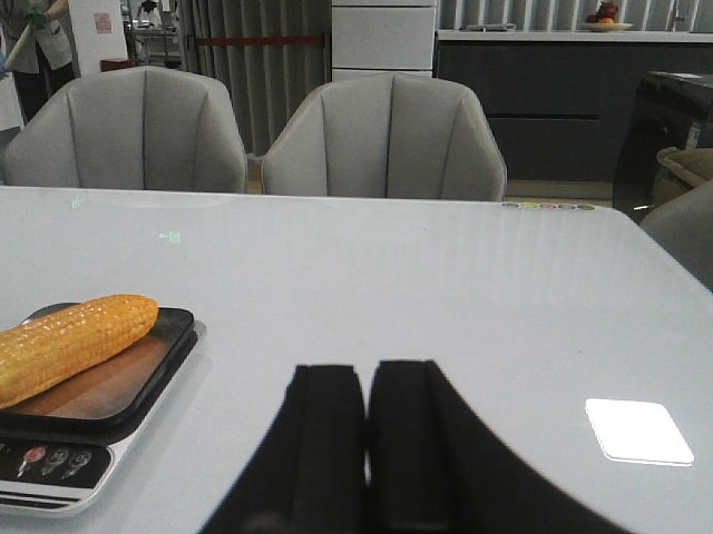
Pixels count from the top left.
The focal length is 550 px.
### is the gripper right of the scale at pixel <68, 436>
Yes

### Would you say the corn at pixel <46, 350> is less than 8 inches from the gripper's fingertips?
No

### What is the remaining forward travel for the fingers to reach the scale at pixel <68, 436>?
~18.1 centimeters

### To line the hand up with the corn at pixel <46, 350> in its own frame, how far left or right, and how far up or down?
Left: 20.2 centimeters / down: 11.2 centimeters

